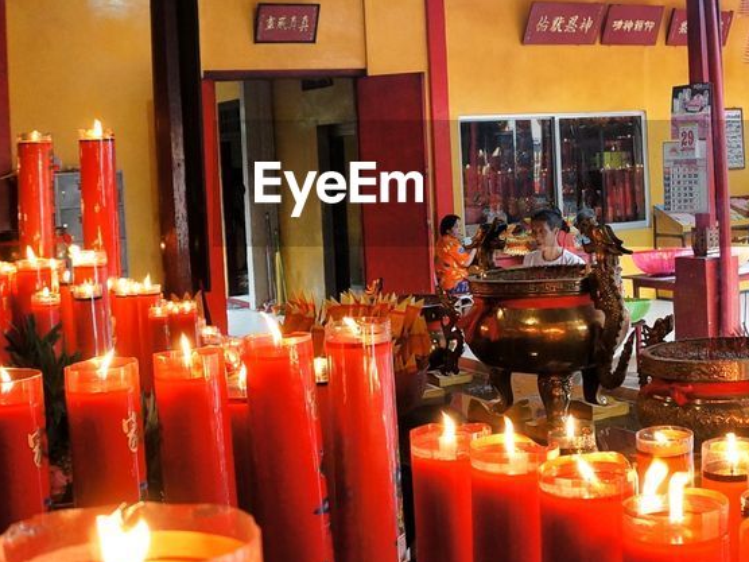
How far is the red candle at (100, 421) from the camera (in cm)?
110.9
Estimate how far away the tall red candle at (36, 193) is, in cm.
281.1
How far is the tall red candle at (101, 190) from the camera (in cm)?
262.7
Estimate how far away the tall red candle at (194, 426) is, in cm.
111.4
